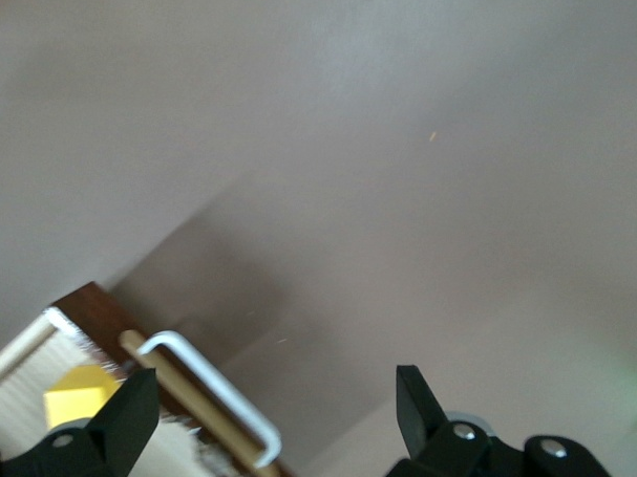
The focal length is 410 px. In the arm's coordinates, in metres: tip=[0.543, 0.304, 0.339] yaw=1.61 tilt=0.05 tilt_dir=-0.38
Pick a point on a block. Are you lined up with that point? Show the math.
Block: pixel (79, 399)
Going straight down, the gripper lands at: (298, 230)
Offset right in the picture ≈ -0.191 m
Offset up in the picture ≈ -0.121 m
Picture right, in the arm's axes = (cos(yaw), sin(yaw)) = (cos(1.61), sin(1.61)) = (-0.039, 0.999)
Picture up, in the arm's axes = (-sin(yaw), cos(yaw)) = (-0.999, -0.039)
Move = offset right · picture right + offset up · picture up = -0.191 · (-0.039, 0.999) + (-0.121) · (-0.999, -0.039) = (0.128, -0.186) m
Target = tip + move = (0.543, 0.304) + (0.128, -0.186) = (0.671, 0.118) m
Length of the move = √(0.128² + (-0.186)²) = 0.226 m
Lined up (within 0.02 m)? 0.226 ≥ 0.02, so no
